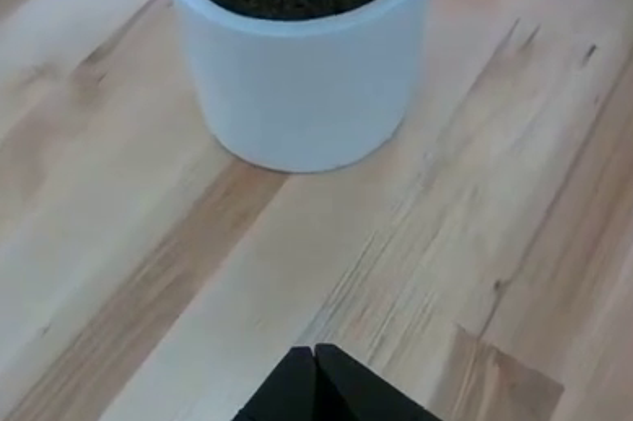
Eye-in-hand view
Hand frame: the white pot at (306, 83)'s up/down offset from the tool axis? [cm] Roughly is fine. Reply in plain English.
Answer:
Relative to where the jaws point in the wrist view, the white pot at (306, 83) is 6 cm up.
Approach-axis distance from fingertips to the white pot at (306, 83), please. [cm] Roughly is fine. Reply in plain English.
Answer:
Along the gripper's pointing direction, the white pot at (306, 83) lies ahead of the fingertips by 10 cm.
